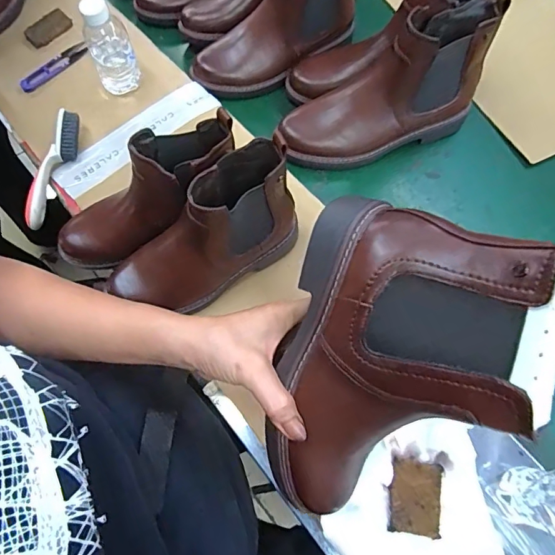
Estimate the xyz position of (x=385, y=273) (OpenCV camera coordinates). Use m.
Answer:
(0.070, -0.003, 0.300)

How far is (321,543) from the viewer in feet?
1.52

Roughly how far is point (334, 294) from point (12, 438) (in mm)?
208

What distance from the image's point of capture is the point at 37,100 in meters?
0.65

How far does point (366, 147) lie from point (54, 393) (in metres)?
0.52

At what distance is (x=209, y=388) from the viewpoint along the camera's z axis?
515mm

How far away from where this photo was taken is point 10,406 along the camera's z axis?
214 mm

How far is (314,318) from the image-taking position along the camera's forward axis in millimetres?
324

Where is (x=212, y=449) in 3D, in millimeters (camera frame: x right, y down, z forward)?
(-60, 155, 408)

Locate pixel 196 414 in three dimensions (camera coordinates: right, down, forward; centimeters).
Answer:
(-7.5, 12.6, 41.5)

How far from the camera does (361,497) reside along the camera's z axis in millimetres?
473

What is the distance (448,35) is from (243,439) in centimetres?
54.4

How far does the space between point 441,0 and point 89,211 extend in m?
0.49

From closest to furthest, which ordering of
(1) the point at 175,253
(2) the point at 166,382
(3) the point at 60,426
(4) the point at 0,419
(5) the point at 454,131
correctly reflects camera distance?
(4) the point at 0,419
(3) the point at 60,426
(2) the point at 166,382
(1) the point at 175,253
(5) the point at 454,131

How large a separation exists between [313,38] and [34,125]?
16.96 inches

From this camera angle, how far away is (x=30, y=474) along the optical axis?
8.13 inches

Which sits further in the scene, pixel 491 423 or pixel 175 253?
pixel 175 253

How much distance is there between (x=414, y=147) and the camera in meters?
0.67

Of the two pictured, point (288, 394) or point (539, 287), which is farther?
point (288, 394)

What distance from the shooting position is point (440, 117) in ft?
2.07

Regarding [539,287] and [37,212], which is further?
[37,212]

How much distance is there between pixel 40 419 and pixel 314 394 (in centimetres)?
17.7

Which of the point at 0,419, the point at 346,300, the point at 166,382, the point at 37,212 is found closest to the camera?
the point at 0,419
